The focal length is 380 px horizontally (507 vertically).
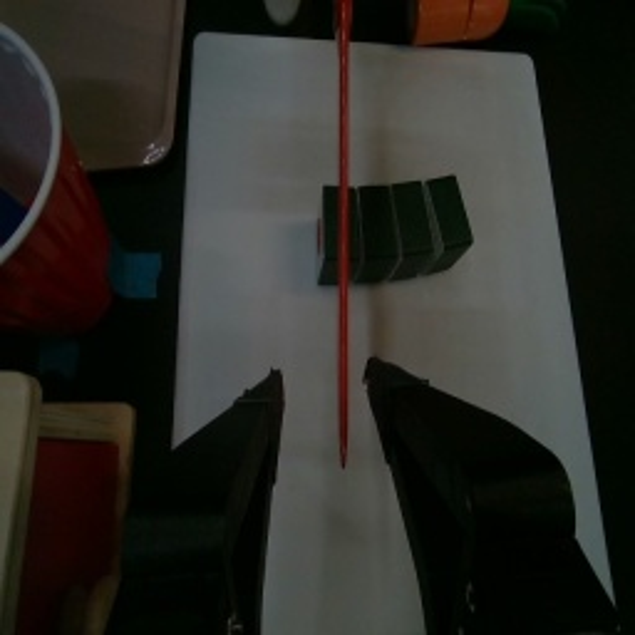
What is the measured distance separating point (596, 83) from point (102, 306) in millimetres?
429

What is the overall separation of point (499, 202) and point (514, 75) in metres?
0.10

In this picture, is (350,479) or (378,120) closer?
(350,479)

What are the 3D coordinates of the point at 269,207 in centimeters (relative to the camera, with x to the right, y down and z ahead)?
(-3.7, -6.6, 28.7)

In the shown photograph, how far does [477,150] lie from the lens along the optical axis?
0.31 metres

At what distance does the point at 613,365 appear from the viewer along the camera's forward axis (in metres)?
0.28

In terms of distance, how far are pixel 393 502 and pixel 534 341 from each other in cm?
13.9

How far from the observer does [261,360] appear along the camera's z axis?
0.862 ft

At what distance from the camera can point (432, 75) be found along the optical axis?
0.33 m

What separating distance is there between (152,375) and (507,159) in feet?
0.99

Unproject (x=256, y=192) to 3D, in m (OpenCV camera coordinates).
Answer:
(-0.046, -0.075, 0.289)

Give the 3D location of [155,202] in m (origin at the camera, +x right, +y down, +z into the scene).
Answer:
(-0.120, -0.068, 0.281)

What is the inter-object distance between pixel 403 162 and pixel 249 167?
4.78 inches

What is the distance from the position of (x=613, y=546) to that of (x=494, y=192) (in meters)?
0.21

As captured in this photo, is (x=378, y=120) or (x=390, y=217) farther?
(x=378, y=120)

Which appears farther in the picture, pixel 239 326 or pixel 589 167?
pixel 589 167

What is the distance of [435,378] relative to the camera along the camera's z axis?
27.0 cm

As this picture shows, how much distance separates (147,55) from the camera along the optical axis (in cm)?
30.9

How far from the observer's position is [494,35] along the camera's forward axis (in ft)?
1.12

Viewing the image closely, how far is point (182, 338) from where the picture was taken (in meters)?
0.26

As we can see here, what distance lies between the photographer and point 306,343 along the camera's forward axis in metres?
0.27
